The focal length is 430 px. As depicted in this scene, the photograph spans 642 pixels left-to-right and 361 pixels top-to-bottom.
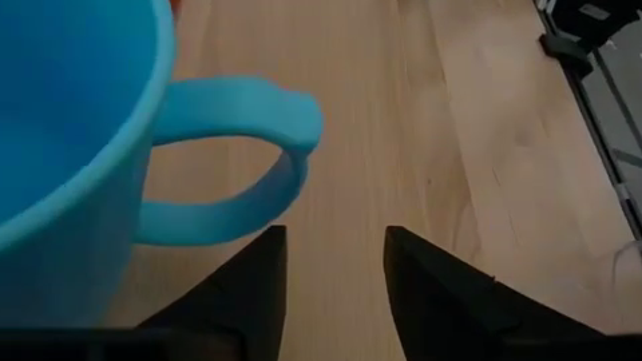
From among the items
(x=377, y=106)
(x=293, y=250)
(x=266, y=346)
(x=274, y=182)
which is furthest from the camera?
(x=377, y=106)

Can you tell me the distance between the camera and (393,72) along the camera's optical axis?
0.288 m

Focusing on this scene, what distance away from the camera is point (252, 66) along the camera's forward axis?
9.38 inches

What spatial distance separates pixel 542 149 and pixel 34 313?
32.7 cm

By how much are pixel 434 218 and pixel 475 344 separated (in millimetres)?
183

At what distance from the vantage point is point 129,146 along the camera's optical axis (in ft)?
0.214

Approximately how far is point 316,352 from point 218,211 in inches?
3.18

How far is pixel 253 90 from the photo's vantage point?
96mm

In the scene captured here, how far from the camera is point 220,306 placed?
2.55 inches

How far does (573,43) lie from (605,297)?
0.264m

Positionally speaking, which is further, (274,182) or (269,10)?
(269,10)

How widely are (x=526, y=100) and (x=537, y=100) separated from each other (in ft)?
0.043

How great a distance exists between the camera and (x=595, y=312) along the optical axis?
10.18 inches

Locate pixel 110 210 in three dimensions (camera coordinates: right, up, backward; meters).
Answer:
(-0.035, -0.005, -0.071)

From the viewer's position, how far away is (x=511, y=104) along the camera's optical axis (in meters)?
0.332

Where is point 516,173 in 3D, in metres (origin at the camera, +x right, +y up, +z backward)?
(0.130, 0.005, -0.292)

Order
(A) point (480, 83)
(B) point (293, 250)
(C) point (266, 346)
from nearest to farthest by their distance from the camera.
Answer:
(C) point (266, 346) → (B) point (293, 250) → (A) point (480, 83)

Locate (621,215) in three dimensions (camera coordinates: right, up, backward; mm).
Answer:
(215, -25, -317)

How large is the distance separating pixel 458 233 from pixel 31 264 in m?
0.219

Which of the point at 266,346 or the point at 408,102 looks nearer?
the point at 266,346

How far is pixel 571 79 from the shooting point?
394 millimetres

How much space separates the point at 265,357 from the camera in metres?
0.079

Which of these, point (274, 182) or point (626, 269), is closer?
point (274, 182)
